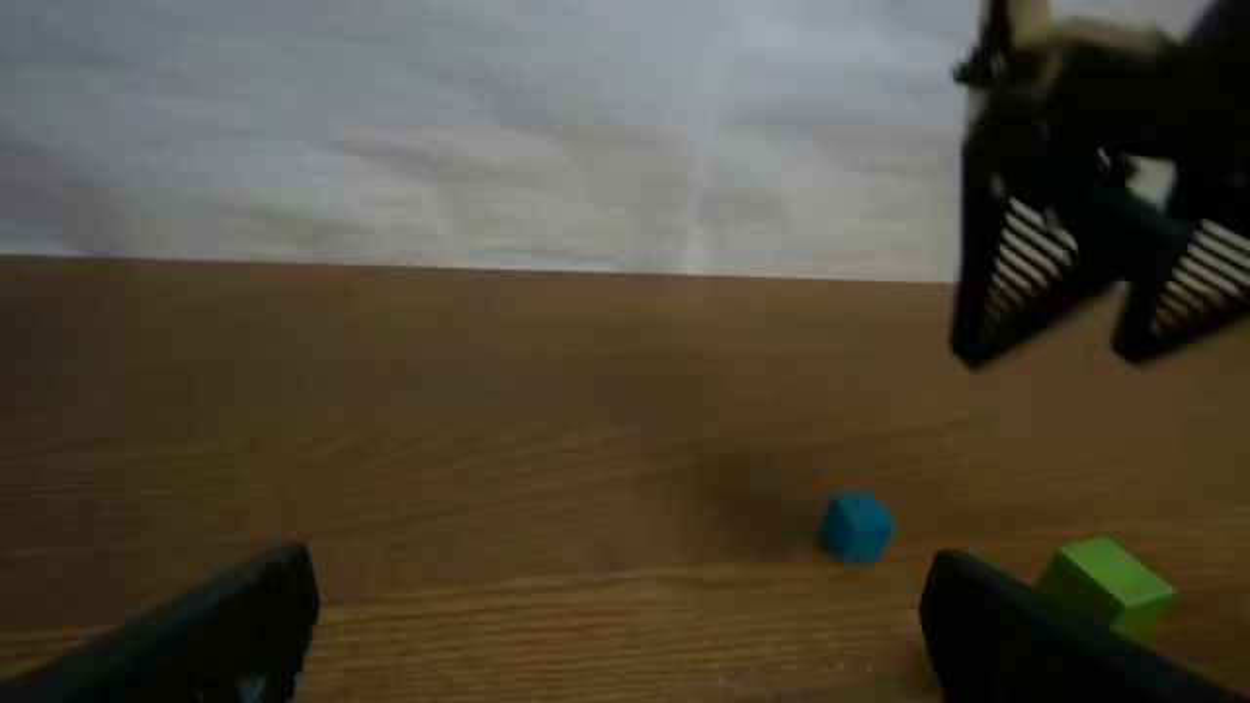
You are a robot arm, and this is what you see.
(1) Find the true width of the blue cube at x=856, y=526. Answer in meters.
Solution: 0.039m
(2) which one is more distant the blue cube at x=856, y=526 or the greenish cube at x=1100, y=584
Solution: the blue cube
